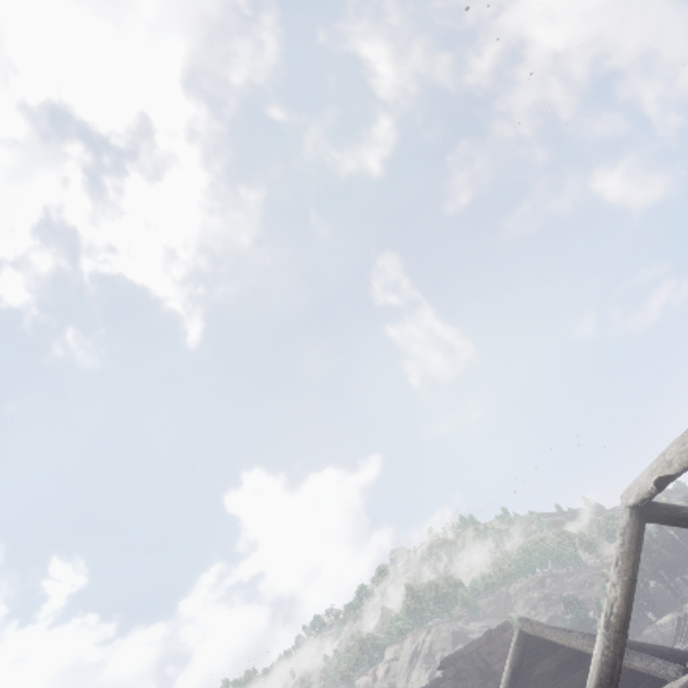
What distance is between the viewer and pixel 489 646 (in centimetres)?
2566

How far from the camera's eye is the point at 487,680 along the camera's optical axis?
81.2ft

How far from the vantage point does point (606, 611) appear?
32.0ft

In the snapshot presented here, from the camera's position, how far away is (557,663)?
17417 millimetres

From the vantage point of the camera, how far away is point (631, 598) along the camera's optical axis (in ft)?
32.3

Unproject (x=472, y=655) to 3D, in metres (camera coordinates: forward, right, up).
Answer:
(25.41, 6.02, -14.70)

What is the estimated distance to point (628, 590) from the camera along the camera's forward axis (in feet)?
32.4

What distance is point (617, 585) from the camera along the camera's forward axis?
32.7ft

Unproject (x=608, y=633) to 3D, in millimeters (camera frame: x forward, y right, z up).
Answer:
(9454, 4613, -5028)

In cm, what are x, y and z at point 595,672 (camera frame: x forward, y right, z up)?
(912, 422, -550)

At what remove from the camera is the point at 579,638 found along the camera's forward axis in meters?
16.5

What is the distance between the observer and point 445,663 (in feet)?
82.6
